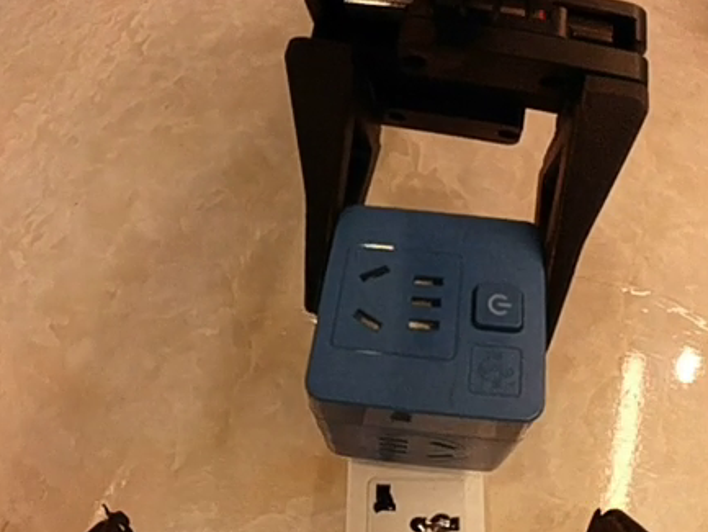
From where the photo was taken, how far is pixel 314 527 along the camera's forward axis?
214mm

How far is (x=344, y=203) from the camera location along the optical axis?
169 mm

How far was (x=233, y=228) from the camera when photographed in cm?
29.6

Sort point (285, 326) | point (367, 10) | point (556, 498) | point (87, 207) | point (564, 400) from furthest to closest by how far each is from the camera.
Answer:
point (87, 207), point (285, 326), point (564, 400), point (556, 498), point (367, 10)

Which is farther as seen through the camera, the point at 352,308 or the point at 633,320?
the point at 633,320

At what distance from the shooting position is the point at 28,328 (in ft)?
0.877

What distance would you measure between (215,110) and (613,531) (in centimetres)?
32.7

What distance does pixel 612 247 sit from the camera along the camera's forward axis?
0.280 m

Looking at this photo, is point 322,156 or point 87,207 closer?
point 322,156

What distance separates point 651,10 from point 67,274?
0.473m

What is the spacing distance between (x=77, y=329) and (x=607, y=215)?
0.928 ft

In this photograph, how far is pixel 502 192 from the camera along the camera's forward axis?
302mm

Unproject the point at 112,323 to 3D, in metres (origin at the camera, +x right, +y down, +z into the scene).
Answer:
(-0.119, 0.028, 0.268)

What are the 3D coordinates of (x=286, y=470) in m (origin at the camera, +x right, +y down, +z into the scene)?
(-0.028, 0.084, 0.227)

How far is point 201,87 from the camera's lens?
0.361 m

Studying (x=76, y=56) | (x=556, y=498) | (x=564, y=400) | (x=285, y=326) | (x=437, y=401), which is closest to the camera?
(x=437, y=401)

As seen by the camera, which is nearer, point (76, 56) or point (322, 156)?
point (322, 156)

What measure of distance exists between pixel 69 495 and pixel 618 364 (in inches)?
10.05

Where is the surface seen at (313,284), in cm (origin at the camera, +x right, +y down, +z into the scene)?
(-1.2, 0.5, 16.9)

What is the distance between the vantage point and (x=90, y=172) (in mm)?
325

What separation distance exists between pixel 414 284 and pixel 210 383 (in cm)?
13.6

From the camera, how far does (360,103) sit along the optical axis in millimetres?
167

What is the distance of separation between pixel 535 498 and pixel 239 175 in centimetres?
22.4
